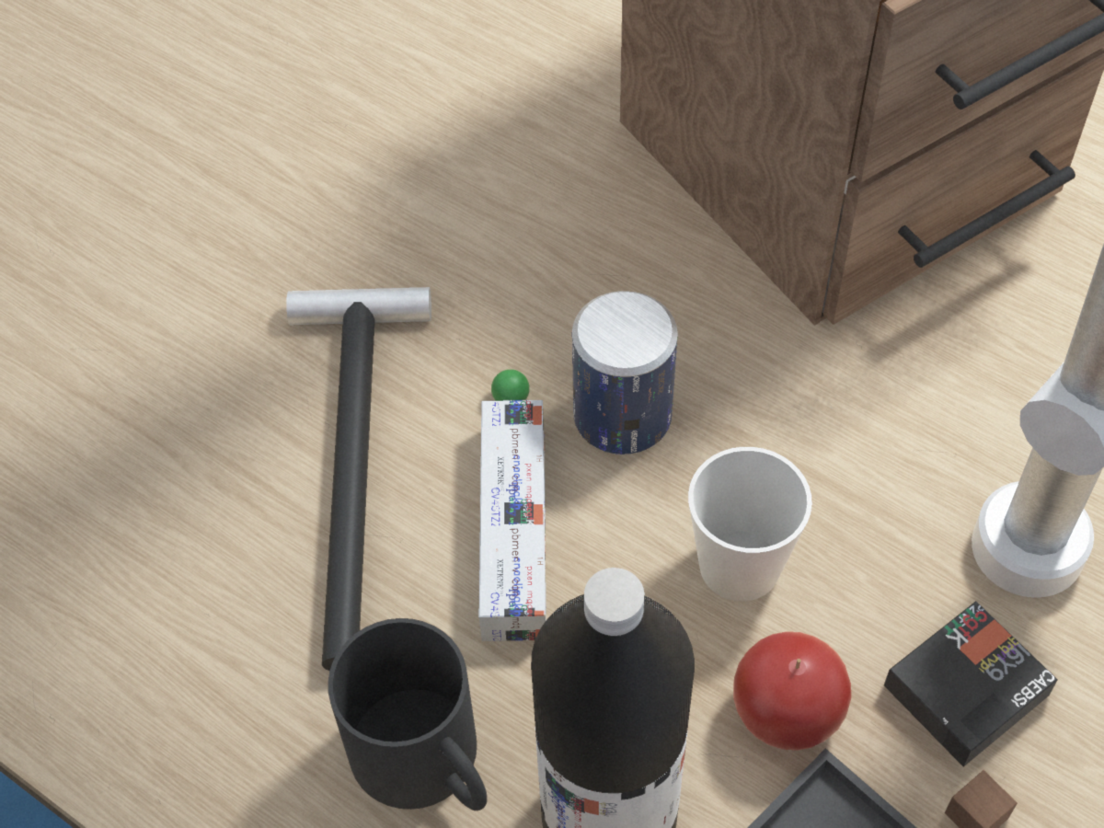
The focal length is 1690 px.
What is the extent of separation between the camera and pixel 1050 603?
118.1 cm

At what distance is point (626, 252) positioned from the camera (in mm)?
1362

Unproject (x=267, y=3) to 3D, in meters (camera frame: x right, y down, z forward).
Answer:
(-0.258, -0.372, 1.531)

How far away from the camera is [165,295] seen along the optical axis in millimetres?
1347

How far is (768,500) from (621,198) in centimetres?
33.5

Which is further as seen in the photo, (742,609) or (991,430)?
(991,430)

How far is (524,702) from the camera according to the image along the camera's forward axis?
1148 mm

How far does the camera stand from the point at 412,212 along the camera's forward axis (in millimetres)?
1390

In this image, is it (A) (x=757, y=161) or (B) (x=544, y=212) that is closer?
(A) (x=757, y=161)

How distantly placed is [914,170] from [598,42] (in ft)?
1.292

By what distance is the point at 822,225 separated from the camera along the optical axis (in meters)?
1.231

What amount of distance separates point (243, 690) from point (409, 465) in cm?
20.8

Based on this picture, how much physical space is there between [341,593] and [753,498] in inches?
11.55

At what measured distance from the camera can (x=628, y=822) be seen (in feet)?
3.249

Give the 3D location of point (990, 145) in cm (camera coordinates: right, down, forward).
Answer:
(32.3, -19.8, 124.6)

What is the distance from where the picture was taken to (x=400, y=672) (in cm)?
112.5

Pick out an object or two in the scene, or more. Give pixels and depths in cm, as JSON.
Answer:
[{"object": "mug", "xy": [407, 703], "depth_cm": 114.5}, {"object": "box", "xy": [970, 683], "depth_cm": 112.0}]
